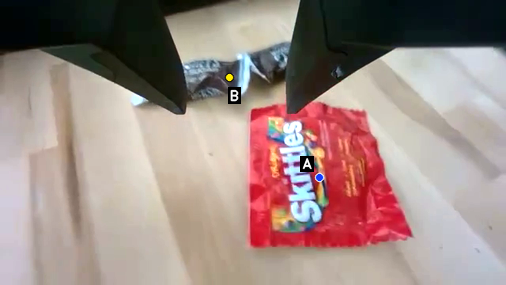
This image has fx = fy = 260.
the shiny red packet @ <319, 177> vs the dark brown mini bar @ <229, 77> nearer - the shiny red packet
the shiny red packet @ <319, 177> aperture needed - 74 mm
